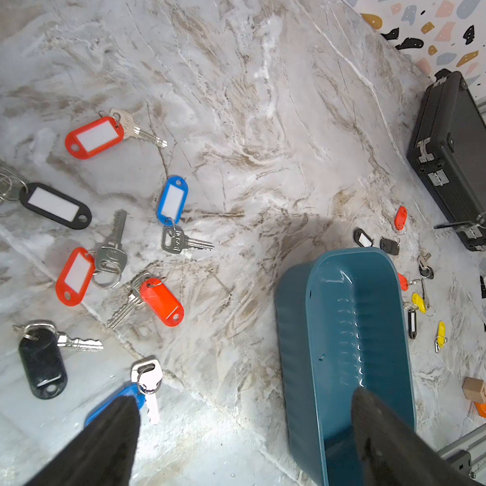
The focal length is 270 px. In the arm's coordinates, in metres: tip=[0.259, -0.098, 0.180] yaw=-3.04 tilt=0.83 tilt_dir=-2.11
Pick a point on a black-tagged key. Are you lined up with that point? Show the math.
Black-tagged key: pixel (41, 198)
Going straight down, the gripper lands at: (138, 343)
Error right in the image ≈ -0.077 m
Error up in the image ≈ 0.105 m
Image right, in the arm's axes = (cos(yaw), sin(yaw)) = (cos(-3.04), sin(-3.04)) = (-0.995, -0.101)
Image up, in the arm's axes = (-sin(yaw), cos(yaw)) = (0.101, -0.995)
Move = error right × image right + error up × image up = -0.077 × (-0.995, -0.101) + 0.105 × (0.101, -0.995) = (0.087, -0.097) m
Goal = tip + move = (0.259, -0.098) + (0.087, -0.097) = (0.346, -0.195) m
Distance to move = √(0.087² + (-0.097)²) = 0.130 m
Lined up (within 0.02 m)? 0.130 ≥ 0.02, so no
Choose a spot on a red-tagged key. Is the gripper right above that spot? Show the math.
Red-tagged key: pixel (98, 135)
Going straight down, the gripper lands at: (138, 343)
Error right in the image ≈ -0.044 m
Error up in the image ≈ 0.162 m
Image right, in the arm's axes = (cos(yaw), sin(yaw)) = (cos(-3.04), sin(-3.04)) = (-0.995, -0.101)
Image up, in the arm's axes = (-sin(yaw), cos(yaw)) = (0.101, -0.995)
Move = error right × image right + error up × image up = -0.044 × (-0.995, -0.101) + 0.162 × (0.101, -0.995) = (0.060, -0.157) m
Goal = tip + move = (0.259, -0.098) + (0.060, -0.157) = (0.319, -0.255) m
Distance to move = √(0.060² + (-0.157)²) = 0.168 m
Lined up (within 0.02 m)? 0.168 ≥ 0.02, so no
